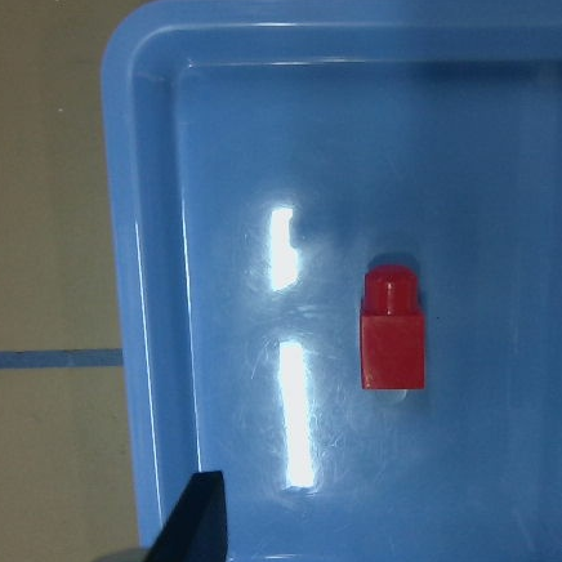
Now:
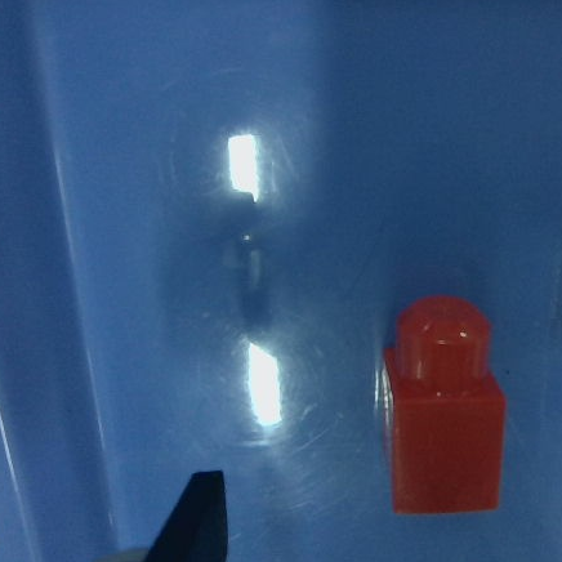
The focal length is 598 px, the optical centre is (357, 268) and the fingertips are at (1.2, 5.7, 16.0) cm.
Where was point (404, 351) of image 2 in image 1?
[368, 293]
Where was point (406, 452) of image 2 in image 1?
[368, 349]
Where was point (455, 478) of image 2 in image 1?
[397, 367]
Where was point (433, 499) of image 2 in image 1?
[385, 379]
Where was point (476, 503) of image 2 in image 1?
[410, 383]
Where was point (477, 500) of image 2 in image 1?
[411, 381]
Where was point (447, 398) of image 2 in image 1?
[391, 317]
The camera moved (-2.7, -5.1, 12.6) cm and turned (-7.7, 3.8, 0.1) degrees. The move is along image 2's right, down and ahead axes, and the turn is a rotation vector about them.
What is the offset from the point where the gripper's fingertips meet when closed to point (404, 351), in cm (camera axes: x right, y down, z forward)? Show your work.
Same point in image 1: (368, 293)
Lens distortion: small
With the camera's turn undone = (368, 293) rotated by (7.7, -3.8, -0.1) degrees = (328, 212)
Disparity in y = 212 - 351 = -139 px
Pixels from centre = 212 - 268 = -56 px
Depth = (focal length * move down - pixels from centre * move ahead) / disparity = (598 * (-5.1) - (-56) * 12.6) / (-139) = (-3049.8 - (-705.6)) / (-139) = -2344.2 / (-139) = 16.9 cm
Right of the camera = (x - centre x) * depth / focal length = (404 - 357) * 16.9 / 598 = 1.3 cm
Down from the camera = (y - centre y) * depth / focal length = (351 - 268) * 16.9 / 598 = 2.3 cm
From the fingertips = (right, down, depth) - fingertips = (1.3, 2.3, 16.9) - (1.2, 5.7, 16.0) = (0.1, -3.4, 0.9) cm
Between the fingers? no
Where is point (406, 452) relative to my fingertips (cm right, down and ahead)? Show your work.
Same point in image 1: (368, 349)
Lens distortion: small
With the camera's turn undone = (368, 349) rotated by (7.7, -3.8, -0.1) degrees = (328, 268)
Disparity in y = 268 - 452 = -184 px
Pixels from centre = 268 - 268 = 0 px
Depth = (focal length * move down - pixels from centre * move ahead) / disparity = (598 * (-5.1) - 0 * 12.6) / (-184) = (-3049.8 - 0) / (-184) = -3049.8 / (-184) = 16.6 cm
Right of the camera = (x - centre x) * depth / focal length = (406 - 357) * 16.6 / 598 = 1.4 cm
Down from the camera = (y - centre y) * depth / focal length = (452 - 268) * 16.6 / 598 = 5.1 cm
From the fingertips = (right, down, depth) - fingertips = (1.4, 5.1, 16.6) - (1.2, 5.7, 16.0) = (0.2, -0.6, 0.6) cm
Between the fingers? maybe
